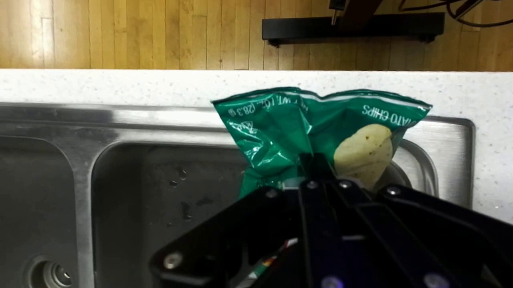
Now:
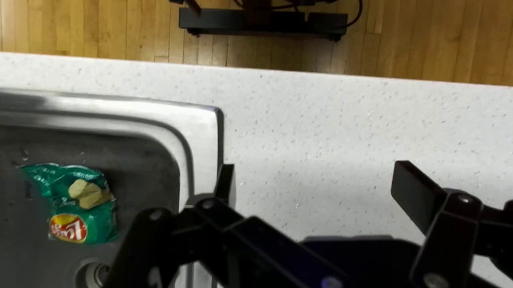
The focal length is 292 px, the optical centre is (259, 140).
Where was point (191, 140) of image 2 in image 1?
[435, 157]
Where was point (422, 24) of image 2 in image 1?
out of view
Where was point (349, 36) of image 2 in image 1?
[443, 36]
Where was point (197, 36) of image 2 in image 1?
[277, 47]
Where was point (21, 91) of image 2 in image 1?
hidden
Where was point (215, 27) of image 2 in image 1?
[299, 37]
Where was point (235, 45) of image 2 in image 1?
[317, 54]
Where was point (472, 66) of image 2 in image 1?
out of view
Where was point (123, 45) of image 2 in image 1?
[203, 61]
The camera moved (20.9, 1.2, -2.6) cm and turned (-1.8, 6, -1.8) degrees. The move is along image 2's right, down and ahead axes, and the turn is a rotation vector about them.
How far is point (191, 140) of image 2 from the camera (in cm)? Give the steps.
In image 1: (435, 157)
Lens distortion: small
Corrected for the turn = (435, 157) rotated by (1.8, -6, 1.8) degrees = (395, 152)
Disparity in x = 395 - 191 = 204 px
Pixels from centre = 395 - 259 = 136 px
Depth = (focal length * move right - pixels from centre * move ahead) / disparity = (292 * 20.9 - 136 * (-2.6)) / 204 = (6102.8 - (-353.6)) / 204 = 6456.4 / 204 = 31.6 cm
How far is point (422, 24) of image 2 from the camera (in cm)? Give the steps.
In image 1: out of view, so can't triangulate
Estimated depth: about 109.8 cm
